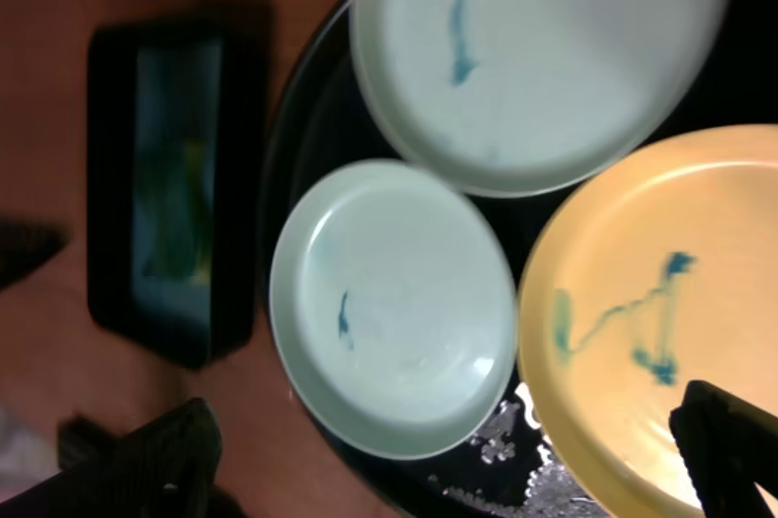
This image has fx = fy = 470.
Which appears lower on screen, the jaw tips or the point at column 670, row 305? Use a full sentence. In the picture, the jaw tips appear lower than the point at column 670, row 305.
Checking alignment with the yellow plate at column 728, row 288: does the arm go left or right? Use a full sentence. Measured against the claw, the yellow plate at column 728, row 288 lies right.
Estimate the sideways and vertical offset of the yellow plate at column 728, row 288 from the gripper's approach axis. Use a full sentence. The alignment correction needed for the yellow plate at column 728, row 288 in the gripper frame is 13.1 cm right and 2.8 cm down.
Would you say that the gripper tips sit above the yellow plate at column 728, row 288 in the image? No.
